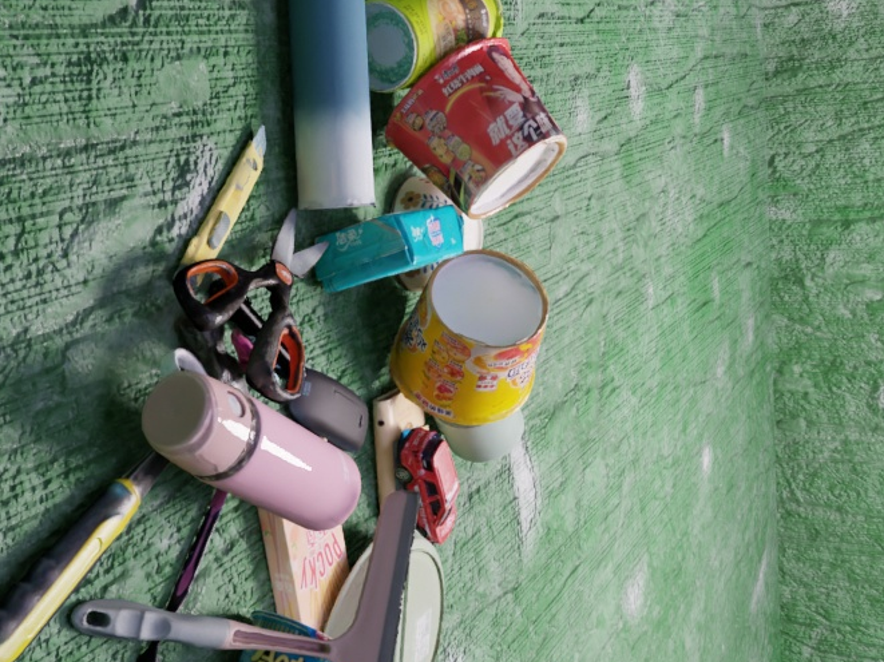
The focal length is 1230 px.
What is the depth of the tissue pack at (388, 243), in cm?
105.4
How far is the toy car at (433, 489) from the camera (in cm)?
114.0
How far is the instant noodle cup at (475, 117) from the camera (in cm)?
108.2
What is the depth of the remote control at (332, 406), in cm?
104.7
